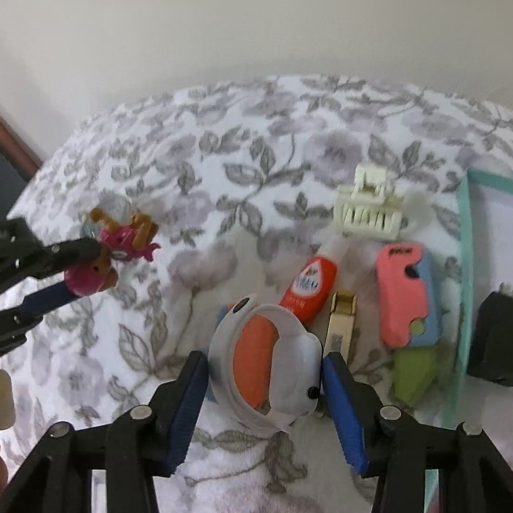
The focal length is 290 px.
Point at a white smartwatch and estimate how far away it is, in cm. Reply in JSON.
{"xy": [297, 352], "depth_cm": 12.5}
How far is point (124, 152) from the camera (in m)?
0.39
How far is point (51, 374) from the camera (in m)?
0.24
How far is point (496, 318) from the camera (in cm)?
13.1
